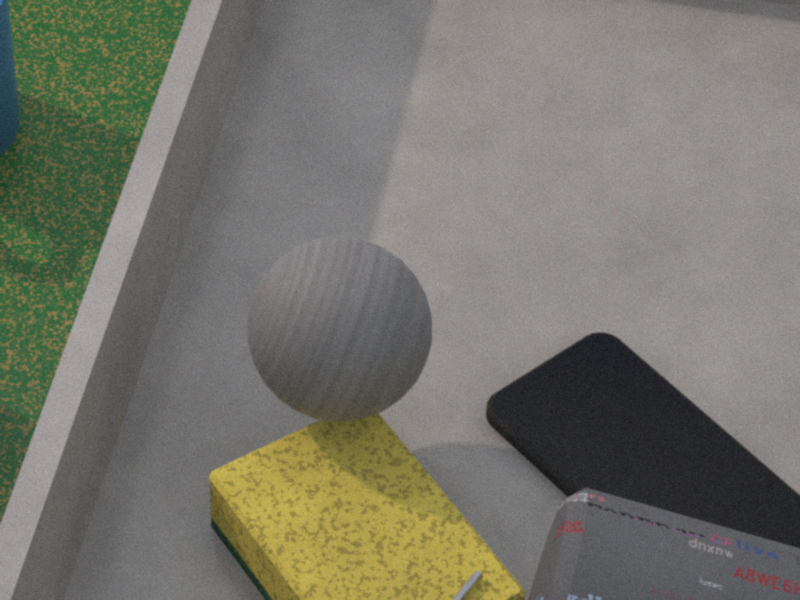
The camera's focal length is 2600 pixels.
Depth estimate for the ball at (x=339, y=329), please. Give it in m.
Answer:
About 0.984 meters
Give me the depth of the spot at pixel (x=344, y=191). Give it in m.
Answer:
About 1.167 meters
Between the ball at (x=339, y=329) and the spot at pixel (x=782, y=367), how far is it? Give it in m.
Answer:
About 0.222 meters
What's the z-distance of the spot at pixel (x=548, y=498) from the camera? Give it in m.
Answer:
About 1.053 meters
how far away is the spot at pixel (x=782, y=367) from the camera in this shot
Give it in m.
Answer:
About 1.104 meters
